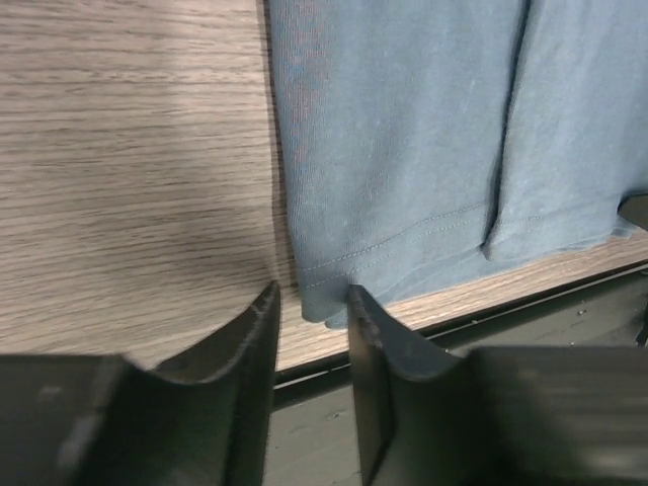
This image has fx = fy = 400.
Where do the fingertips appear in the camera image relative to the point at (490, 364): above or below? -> Above.
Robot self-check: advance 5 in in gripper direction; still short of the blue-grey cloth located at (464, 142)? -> No.
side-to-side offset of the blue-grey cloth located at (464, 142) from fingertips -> 0.063 m right.
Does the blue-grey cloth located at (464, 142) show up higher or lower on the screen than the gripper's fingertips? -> Higher.
